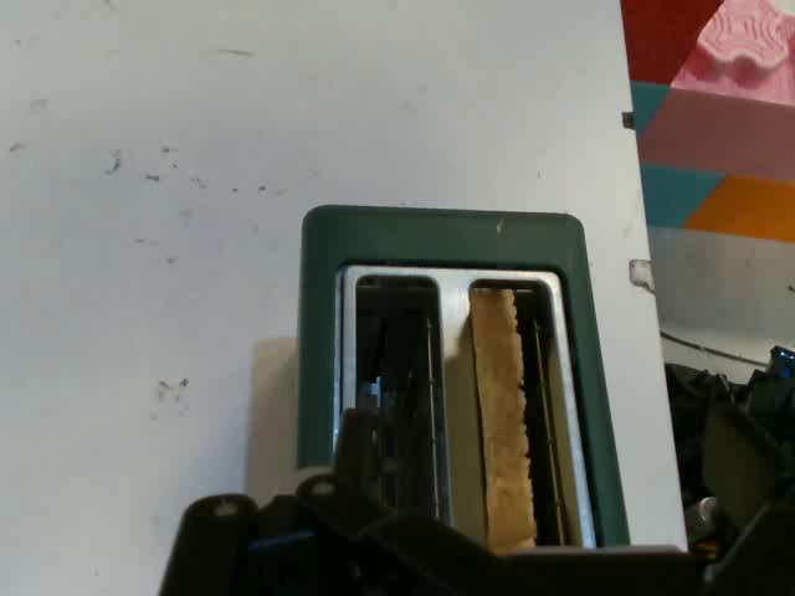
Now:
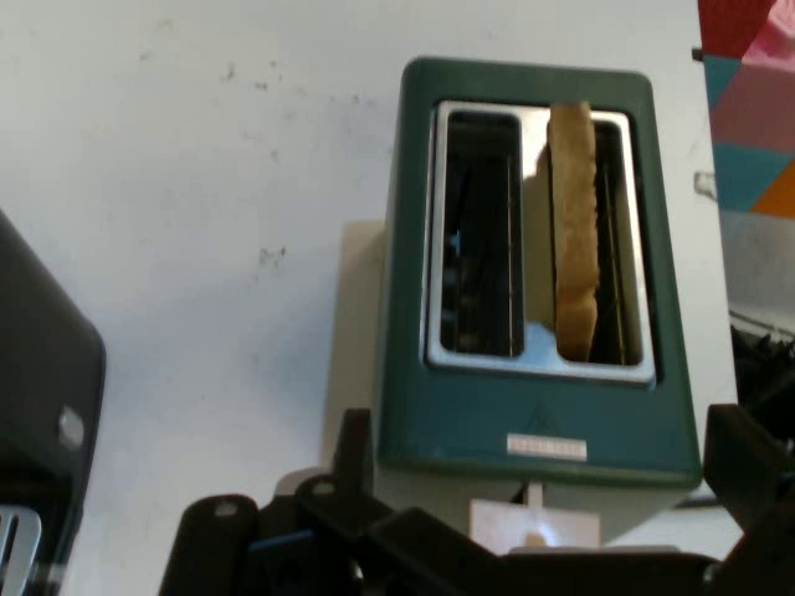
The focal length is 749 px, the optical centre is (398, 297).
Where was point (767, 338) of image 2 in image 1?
[704, 374]
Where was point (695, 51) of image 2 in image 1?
[625, 115]
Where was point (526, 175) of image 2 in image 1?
[447, 355]
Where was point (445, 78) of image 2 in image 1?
[351, 234]
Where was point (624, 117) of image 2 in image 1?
[554, 276]
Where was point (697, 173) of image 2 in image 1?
[632, 260]
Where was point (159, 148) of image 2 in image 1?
[35, 261]
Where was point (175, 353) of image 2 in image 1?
[60, 518]
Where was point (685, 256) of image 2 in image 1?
[623, 358]
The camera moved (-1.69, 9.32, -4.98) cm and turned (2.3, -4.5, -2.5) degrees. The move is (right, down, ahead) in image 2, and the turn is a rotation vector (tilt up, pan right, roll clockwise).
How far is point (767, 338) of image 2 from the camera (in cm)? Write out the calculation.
Match in image 1: (704, 374)
Lens distortion: small
Without the rotation = (704, 374) rotated by (-2.3, 4.5, 2.5) degrees = (772, 423)
Shift in y = 423 - 338 = 85 px
Pixels from centre = 423 - 297 = 126 px
Depth = (focal length × move down - pixels from centre × move ahead) / shift = (749 × 9.32 - 126 × (-4.98)) / 85 = (6980.68 - (-627.48)) / 85 = 7608.16 / 85 = 89.5 cm
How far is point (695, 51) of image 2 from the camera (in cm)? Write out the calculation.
Match in image 1: (625, 115)
Lens distortion: small
Without the rotation = (625, 115) rotated by (-2.3, 4.5, 2.5) degrees = (696, 153)
Shift in y = 153 - 51 = 102 px
Pixels from centre = 153 - 297 = -144 px
Depth = (focal length × move down - pixels from centre × move ahead) / shift = (749 × 9.32 - (-144) × (-4.98)) / 102 = (6980.68 - 717.12) / 102 = 6263.56 / 102 = 61.4 cm
